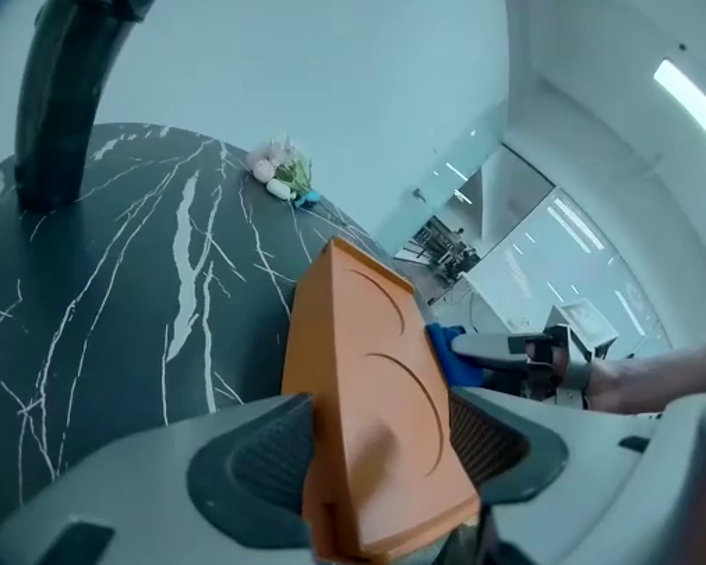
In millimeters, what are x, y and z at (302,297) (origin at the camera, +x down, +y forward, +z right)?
(15, 212, -52)

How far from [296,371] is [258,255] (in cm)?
17.6

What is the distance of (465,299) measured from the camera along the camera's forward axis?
2083mm

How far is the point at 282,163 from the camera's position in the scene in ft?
1.337

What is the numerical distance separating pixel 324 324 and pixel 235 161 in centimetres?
47.1

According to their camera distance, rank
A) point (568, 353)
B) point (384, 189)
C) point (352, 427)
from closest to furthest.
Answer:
point (352, 427) → point (568, 353) → point (384, 189)

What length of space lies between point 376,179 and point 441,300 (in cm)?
148.4

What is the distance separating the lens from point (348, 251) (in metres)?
0.186

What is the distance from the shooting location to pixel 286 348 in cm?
17.7

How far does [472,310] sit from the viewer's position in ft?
6.688

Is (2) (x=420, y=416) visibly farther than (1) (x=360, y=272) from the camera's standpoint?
No

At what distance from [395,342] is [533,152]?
9.762ft

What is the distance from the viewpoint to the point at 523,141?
172.4 cm

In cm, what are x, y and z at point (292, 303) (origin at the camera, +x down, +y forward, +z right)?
(2.3, 23.3, -6.8)

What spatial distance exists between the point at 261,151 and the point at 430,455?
0.530 metres

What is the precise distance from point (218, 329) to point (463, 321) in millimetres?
2359

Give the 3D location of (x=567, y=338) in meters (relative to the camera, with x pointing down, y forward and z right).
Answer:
(0.054, 0.139, 0.204)

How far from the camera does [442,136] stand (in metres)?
1.439

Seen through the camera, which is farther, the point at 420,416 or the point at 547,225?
the point at 547,225

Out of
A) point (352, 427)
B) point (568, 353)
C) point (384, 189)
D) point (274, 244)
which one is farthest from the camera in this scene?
point (384, 189)

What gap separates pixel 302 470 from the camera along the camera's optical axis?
0.223 feet

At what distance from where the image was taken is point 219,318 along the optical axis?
6.38 inches

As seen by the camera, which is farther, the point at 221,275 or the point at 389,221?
the point at 389,221
